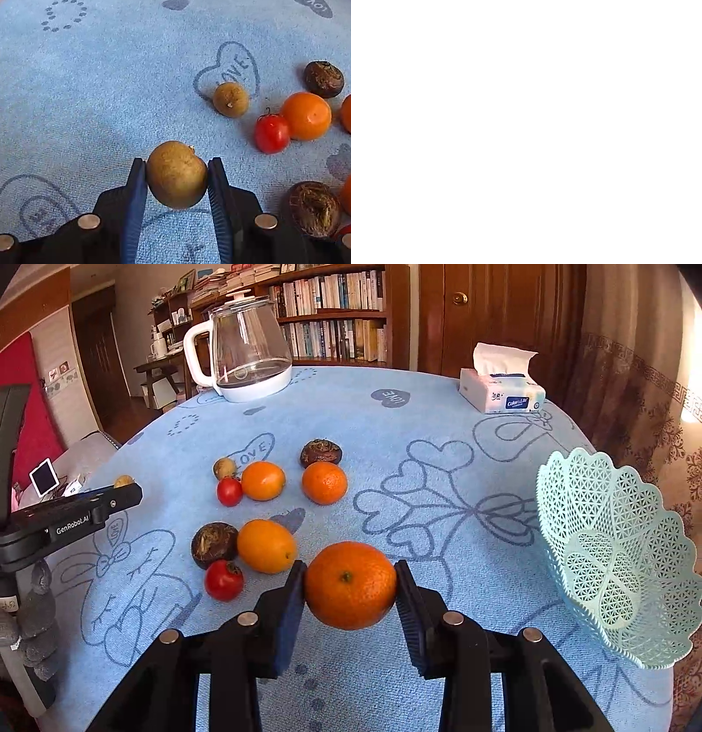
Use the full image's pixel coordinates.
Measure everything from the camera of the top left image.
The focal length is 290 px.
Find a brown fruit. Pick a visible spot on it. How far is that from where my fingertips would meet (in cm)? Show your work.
Where the fingertips would meet: pixel (176, 167), depth ≈ 13.1 cm
Brown fruit: pixel (176, 174), depth ≈ 10.7 cm
Forward = object depth − fingertip depth = 10.7 − 13.1 = -2.4 cm
Right of the fingertips ≈ 0.0 cm
Down from the fingertips ≈ -0.4 cm
Distance = √(forward² + right² + down²) = √((-2.4)² + 0.0² + (-0.4)²) = 2.4 cm
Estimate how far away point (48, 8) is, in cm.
29.9
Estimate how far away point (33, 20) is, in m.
0.28
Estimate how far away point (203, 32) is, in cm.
29.4
